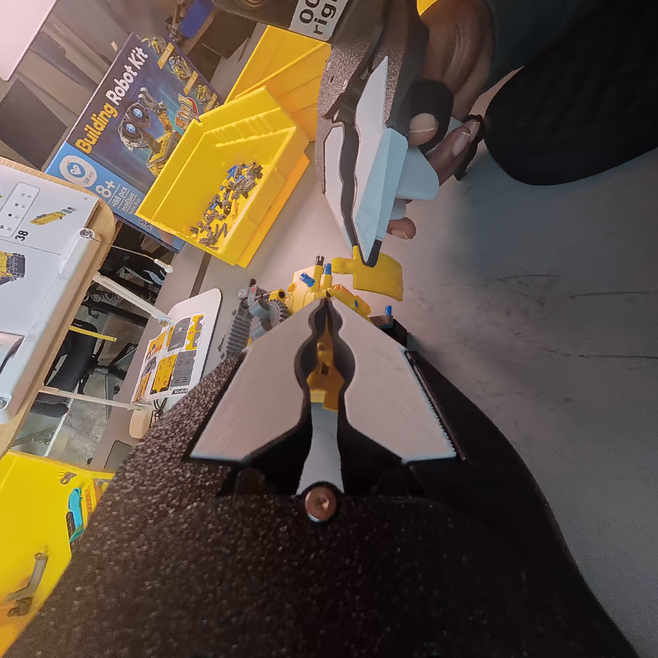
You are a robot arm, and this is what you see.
What's the additional depth of the surface at [108, 370] compared with the surface at [562, 289] (cm)? -> 178.1
Along the viewing direction, how far away is the surface at [409, 39] (cm)? -> 12.8
Distance of the surface at [196, 176] from camera < 100 cm? Return a boolean. -> True
Camera distance of the surface at [52, 360] (cm)? -> 28.5
Find the distance between the surface at [460, 416] and the camera. [cm] -> 7.4
What's the camera depth reading for the surface at [494, 437] (cm)? -> 6.9
